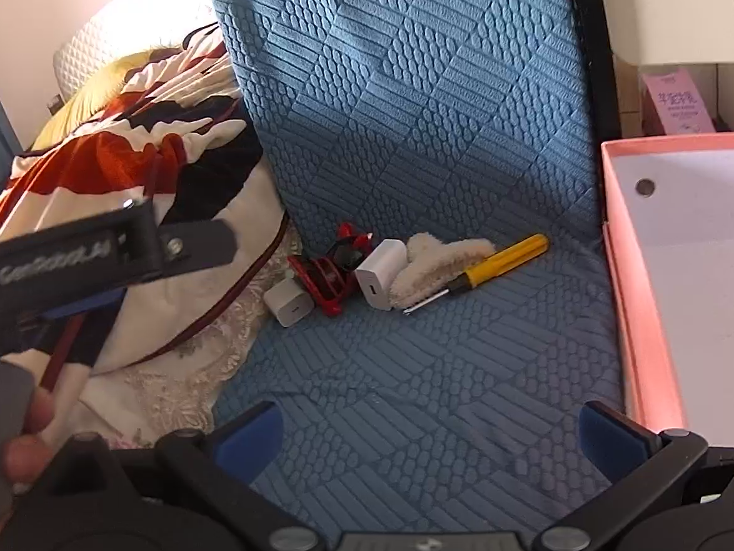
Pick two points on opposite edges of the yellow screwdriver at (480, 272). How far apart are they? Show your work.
True size ≈ 16.5 cm
Edge pixels: (404, 311), (547, 239)
Size in pixels = √((547 - 404)² + (311 - 239)²) = 160 px
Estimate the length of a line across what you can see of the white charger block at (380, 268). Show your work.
True size ≈ 6.8 cm
Edge pixels: (368, 302), (391, 239)
Size in pixels = √((391 - 368)² + (302 - 239)²) = 67 px
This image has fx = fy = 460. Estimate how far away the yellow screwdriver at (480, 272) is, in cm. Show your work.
Distance = focal length · true size / size in pixels = 460 · 16.5 / 160 = 47.4 cm
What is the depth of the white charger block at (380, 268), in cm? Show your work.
Distance = focal length · true size / size in pixels = 460 · 6.8 / 67 = 46.7 cm
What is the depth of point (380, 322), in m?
0.456
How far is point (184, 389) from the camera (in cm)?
39.3
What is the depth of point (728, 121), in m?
1.177
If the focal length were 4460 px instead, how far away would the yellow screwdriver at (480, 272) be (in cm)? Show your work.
Distance = focal length · true size / size in pixels = 4460 · 16.5 / 160 = 459.9 cm
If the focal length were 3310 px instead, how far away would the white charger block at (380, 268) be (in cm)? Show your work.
Distance = focal length · true size / size in pixels = 3310 · 6.8 / 67 = 335.9 cm
